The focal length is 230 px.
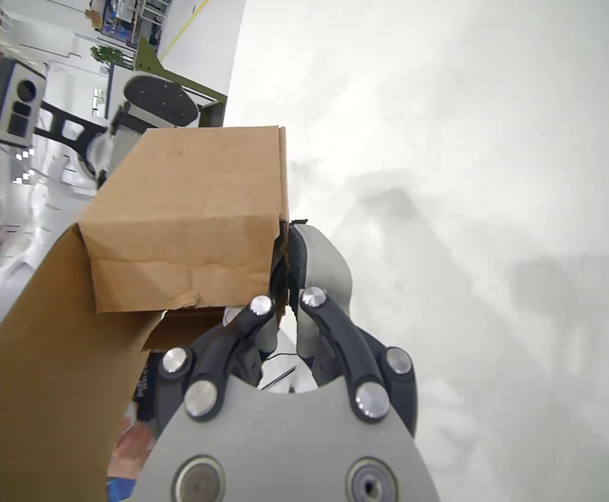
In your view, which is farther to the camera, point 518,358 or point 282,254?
point 518,358

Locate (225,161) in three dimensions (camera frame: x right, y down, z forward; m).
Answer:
(-0.033, -0.038, 0.110)

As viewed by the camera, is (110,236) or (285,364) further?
(285,364)

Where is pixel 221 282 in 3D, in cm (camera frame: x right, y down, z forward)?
(-2.8, 1.6, 9.0)

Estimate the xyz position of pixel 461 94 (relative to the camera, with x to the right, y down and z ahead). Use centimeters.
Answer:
(13.5, -11.7, 16.7)

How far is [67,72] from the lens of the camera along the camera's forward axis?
3.98m

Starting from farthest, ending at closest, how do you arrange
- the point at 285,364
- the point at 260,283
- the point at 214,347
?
the point at 285,364
the point at 260,283
the point at 214,347

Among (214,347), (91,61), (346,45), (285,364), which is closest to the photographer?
(214,347)

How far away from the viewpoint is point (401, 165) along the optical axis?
0.688 ft

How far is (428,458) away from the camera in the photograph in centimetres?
18.5

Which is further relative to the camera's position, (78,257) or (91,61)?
(91,61)

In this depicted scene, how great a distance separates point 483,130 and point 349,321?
7.30 inches

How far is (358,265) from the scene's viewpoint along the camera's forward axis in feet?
0.82

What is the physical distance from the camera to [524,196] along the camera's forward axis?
0.461ft

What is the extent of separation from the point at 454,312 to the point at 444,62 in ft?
0.68

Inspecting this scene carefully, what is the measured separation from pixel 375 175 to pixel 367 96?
0.284 ft

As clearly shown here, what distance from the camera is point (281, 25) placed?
35.0cm

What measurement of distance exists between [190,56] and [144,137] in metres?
3.92

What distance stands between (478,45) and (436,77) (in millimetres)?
35

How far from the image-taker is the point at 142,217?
0.09m

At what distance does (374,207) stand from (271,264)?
6.91 inches

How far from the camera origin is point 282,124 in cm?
35.5

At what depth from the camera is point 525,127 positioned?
138mm
